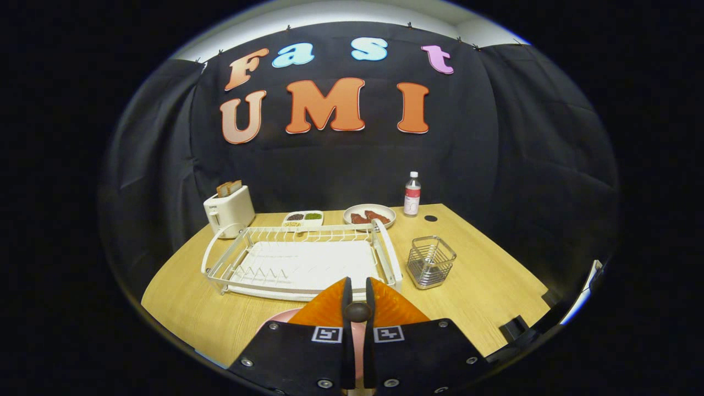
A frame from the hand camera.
- depth reading for the spoon near (357, 312) (cm): 8.2
- the red label near (412, 193) distance to camera (cm): 64.8
- real distance the pale pink round plate near (281, 317) to the white toaster near (229, 210) (cm): 42.2
- farther target (the white toaster near (229, 210), the light wooden worktop near (484, 286)): white toaster
- range to the pale pink round plate near (281, 317) (cm): 22.5
